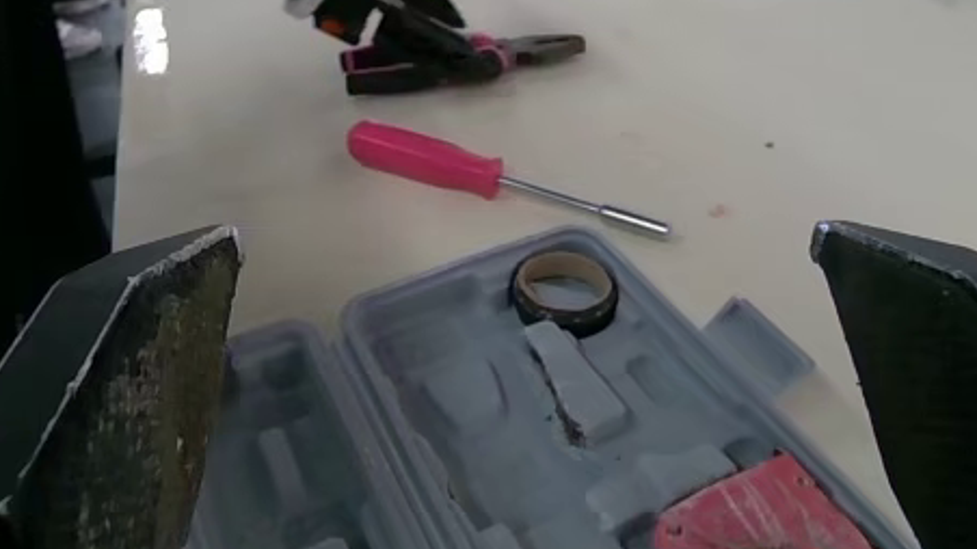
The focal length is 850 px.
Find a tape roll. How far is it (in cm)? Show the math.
Pixel: (584, 320)
Edges: (513, 276), (617, 307)
Apparent size = sqrt((617 - 513)^2 + (307 - 276)^2) = 109 px
Physical size: about 4.4 cm
Distance = focal length * physical size / apparent size = 850 * 4.4 / 109 = 34.3 cm
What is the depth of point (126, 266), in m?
0.077
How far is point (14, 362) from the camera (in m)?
0.064
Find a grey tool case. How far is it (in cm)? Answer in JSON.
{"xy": [416, 547], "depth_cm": 26.4}
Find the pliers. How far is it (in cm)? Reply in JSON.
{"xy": [383, 70], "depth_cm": 50.3}
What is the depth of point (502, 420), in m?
0.310
